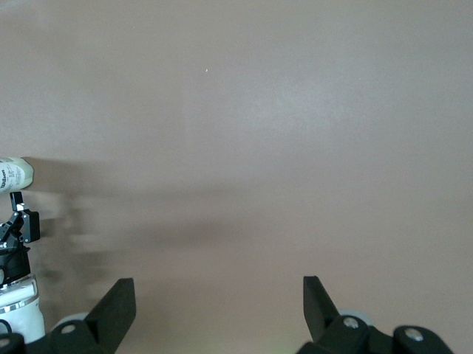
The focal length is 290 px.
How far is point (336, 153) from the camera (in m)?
0.604
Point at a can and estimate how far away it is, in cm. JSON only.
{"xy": [15, 174], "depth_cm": 57.3}
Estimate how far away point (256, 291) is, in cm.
65.1
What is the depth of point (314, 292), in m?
0.135
